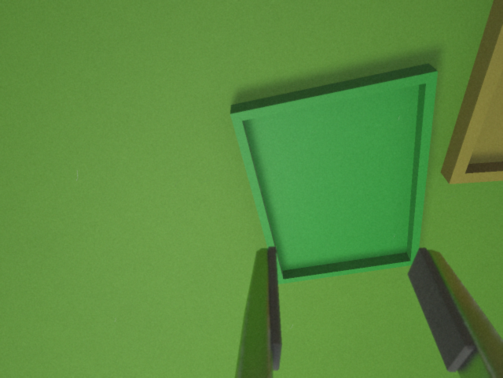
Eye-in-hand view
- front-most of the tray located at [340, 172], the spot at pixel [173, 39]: spot at pixel [173, 39]
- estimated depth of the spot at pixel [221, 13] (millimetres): 175
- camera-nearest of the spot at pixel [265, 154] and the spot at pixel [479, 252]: spot at pixel [265, 154]
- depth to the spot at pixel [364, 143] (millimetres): 218
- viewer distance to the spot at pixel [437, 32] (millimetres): 181
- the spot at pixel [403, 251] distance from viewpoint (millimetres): 279
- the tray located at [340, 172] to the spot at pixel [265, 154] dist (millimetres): 51
